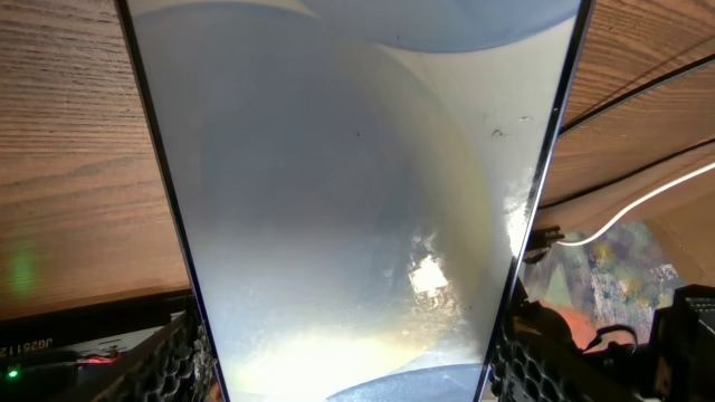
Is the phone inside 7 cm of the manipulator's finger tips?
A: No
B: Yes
B
